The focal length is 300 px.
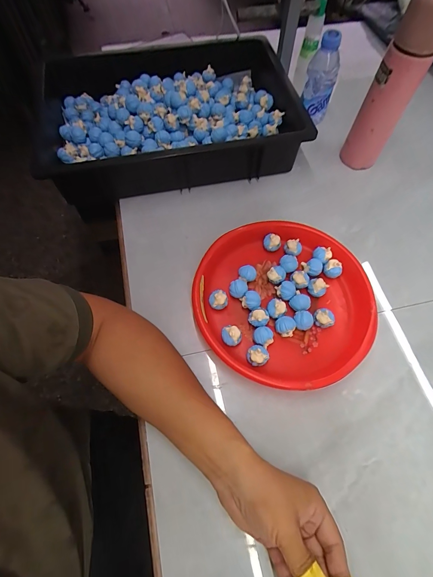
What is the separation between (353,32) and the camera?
818mm

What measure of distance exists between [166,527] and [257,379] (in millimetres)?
194

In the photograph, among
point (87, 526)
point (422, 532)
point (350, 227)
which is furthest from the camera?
point (350, 227)

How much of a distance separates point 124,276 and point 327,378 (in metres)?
0.332

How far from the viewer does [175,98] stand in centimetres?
53.3

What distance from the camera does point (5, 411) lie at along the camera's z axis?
27.4 centimetres

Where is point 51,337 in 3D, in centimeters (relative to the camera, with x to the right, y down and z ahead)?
(-16.7, 5.0, 30.7)

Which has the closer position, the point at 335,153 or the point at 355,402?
the point at 355,402

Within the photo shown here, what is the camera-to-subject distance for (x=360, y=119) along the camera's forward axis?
50.8 centimetres

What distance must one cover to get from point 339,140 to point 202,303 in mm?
465

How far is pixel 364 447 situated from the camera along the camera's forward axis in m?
0.374

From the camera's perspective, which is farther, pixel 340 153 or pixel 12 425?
pixel 340 153

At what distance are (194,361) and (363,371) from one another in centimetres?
23.2

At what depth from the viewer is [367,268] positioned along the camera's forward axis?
1.562 feet

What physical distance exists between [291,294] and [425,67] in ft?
1.208

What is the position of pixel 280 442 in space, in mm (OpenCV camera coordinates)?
(79, 191, 374)

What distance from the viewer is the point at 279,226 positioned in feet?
1.575

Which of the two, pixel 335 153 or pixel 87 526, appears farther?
pixel 335 153

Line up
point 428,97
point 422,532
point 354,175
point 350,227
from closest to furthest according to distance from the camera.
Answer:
point 422,532 < point 350,227 < point 354,175 < point 428,97

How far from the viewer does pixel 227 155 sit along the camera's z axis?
19.07 inches

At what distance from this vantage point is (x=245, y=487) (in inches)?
11.63

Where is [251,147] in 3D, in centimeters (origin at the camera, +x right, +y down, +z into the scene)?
(5.7, -22.5, 48.3)

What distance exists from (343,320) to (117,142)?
474 mm
